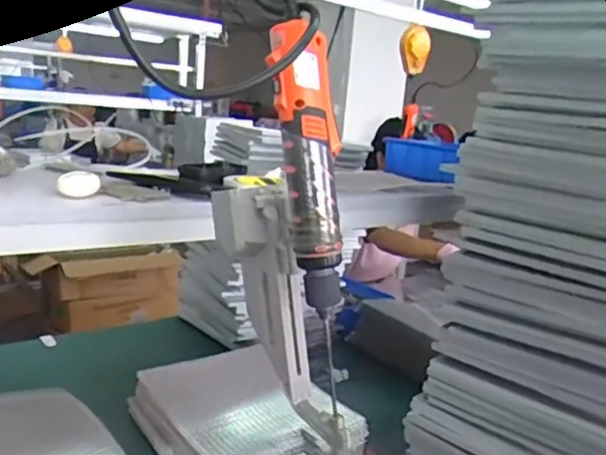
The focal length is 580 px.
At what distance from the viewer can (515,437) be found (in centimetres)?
73.9

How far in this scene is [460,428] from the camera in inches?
31.04

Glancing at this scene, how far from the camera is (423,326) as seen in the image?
1207 millimetres

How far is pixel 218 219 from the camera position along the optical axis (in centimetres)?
49.9

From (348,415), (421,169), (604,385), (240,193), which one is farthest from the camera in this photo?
(421,169)

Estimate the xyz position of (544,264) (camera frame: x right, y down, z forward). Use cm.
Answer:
(28.8, 4.4, 68.6)

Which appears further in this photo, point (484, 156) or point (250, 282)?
point (484, 156)

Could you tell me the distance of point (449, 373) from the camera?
80.7 centimetres

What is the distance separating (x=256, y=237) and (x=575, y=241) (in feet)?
1.323

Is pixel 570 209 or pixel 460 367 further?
pixel 460 367

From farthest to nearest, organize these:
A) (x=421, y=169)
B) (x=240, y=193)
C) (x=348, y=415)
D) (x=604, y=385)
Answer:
(x=421, y=169) → (x=348, y=415) → (x=604, y=385) → (x=240, y=193)

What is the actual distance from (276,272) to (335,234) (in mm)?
71

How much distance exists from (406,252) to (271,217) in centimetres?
136.4

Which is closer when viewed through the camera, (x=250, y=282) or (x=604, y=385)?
(x=250, y=282)

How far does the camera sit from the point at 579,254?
65.4 centimetres

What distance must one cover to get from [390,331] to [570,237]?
66.0 cm

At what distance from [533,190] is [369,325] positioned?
0.718 metres

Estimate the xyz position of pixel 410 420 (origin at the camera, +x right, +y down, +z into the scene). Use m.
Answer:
(0.159, 0.286, 0.855)

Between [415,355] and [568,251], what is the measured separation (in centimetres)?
59.8

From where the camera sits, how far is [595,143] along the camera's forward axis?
0.608 m

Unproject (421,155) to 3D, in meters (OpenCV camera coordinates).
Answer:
(0.220, -0.133, 1.071)

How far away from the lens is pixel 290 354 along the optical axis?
47.5 cm

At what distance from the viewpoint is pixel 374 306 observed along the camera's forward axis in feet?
4.429
